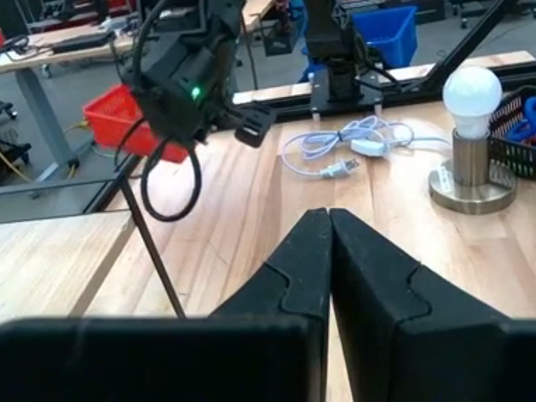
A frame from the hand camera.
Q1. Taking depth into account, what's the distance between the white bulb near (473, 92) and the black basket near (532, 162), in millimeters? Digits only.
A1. 127

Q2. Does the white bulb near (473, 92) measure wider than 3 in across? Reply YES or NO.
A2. NO

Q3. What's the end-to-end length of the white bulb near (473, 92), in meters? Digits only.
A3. 0.078

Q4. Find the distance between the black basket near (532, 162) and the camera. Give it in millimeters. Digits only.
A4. 521

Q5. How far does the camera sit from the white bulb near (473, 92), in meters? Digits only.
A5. 0.470

